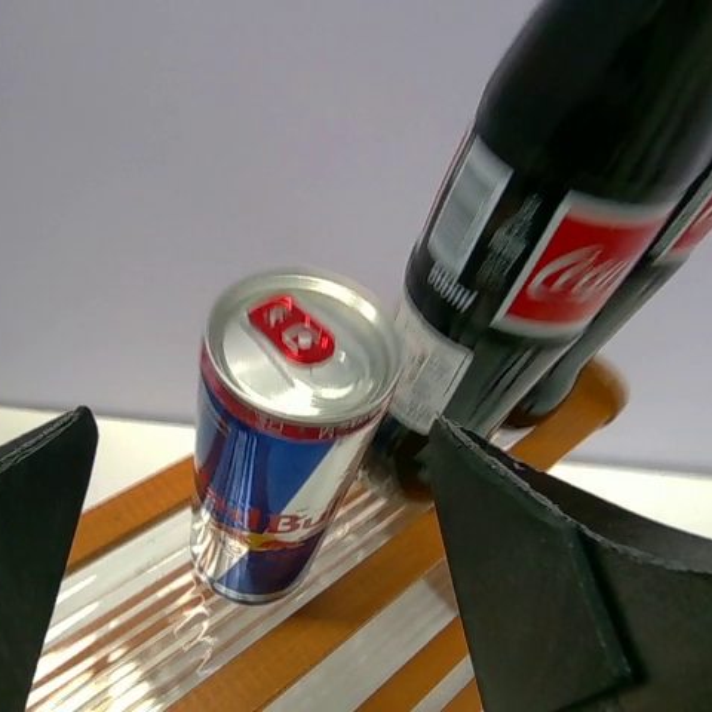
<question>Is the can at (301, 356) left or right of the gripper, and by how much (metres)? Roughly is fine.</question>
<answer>right 0.01 metres</answer>
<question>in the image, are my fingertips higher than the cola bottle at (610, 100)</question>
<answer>no</answer>
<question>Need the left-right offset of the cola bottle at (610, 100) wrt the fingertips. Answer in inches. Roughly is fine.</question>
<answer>right 3 inches</answer>
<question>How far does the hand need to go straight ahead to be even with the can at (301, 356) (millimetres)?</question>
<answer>13 millimetres</answer>
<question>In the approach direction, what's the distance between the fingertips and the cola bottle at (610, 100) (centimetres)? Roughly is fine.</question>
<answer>5 centimetres</answer>
